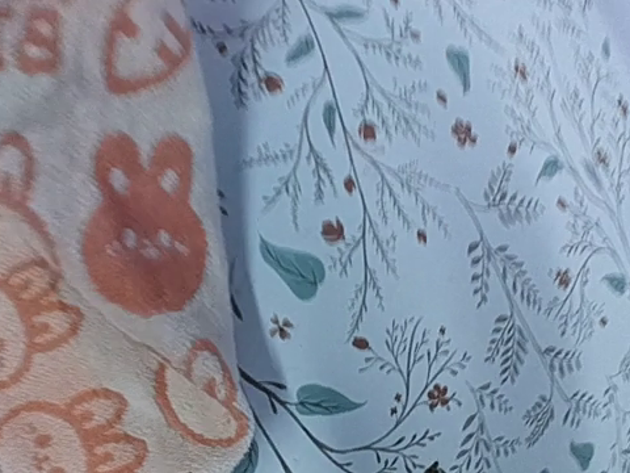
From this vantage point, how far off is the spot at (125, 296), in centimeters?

15.9 cm

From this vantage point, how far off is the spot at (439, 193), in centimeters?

22.5 cm

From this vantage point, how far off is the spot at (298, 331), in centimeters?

19.0 cm

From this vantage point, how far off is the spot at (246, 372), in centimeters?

18.0 cm

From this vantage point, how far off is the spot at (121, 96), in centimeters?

16.6 cm

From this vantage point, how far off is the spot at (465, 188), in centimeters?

23.1 cm

